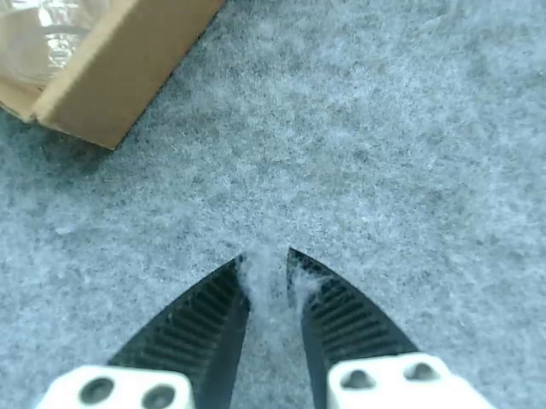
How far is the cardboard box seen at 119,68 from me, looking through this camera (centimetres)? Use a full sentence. The z-distance from the camera to the cardboard box seen at 119,68 is 11.1 centimetres.
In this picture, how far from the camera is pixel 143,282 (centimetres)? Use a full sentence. From the lens, pixel 143,282 is about 13.7 centimetres away.
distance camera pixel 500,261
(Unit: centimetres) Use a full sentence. Pixel 500,261 is at a depth of 12.7 centimetres.
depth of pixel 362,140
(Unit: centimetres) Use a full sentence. Pixel 362,140 sits 13.2 centimetres from the camera.
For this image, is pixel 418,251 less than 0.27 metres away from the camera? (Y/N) Y.
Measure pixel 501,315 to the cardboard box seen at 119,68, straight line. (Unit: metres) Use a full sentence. A straight line from pixel 501,315 to the cardboard box seen at 119,68 would be 0.141 metres long.
